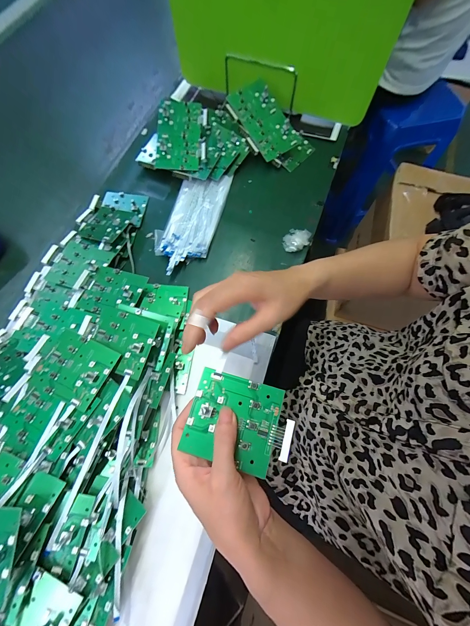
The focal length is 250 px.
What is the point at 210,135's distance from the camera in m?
0.545

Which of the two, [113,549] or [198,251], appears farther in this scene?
[198,251]

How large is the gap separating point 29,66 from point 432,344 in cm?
193.6

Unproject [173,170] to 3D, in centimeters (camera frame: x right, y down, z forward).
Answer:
(-11.8, -27.0, 49.2)

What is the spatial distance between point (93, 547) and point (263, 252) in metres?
0.447

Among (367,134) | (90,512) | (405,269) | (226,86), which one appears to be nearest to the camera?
(90,512)

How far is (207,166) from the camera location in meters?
0.495

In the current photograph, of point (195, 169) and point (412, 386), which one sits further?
point (195, 169)

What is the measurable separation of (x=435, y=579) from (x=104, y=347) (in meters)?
0.364

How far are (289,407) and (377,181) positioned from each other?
1082 mm

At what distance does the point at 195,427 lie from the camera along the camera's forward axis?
0.228 m

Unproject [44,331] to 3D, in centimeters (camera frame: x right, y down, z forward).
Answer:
(-26.3, 2.6, 35.5)

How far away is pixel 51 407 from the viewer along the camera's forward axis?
299 mm

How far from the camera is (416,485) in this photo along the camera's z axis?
21.2cm

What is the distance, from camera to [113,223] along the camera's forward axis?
436 mm

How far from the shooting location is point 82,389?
303 mm

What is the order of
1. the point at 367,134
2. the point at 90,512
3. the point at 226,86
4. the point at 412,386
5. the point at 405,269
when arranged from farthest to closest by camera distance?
the point at 367,134, the point at 226,86, the point at 405,269, the point at 90,512, the point at 412,386

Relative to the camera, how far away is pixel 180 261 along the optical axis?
428mm

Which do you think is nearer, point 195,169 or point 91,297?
point 91,297

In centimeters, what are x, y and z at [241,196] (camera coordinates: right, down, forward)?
(1.3, -22.3, 49.5)

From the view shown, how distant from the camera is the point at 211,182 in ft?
1.638

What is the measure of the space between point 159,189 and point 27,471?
19.84 inches

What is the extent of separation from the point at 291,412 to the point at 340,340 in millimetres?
147
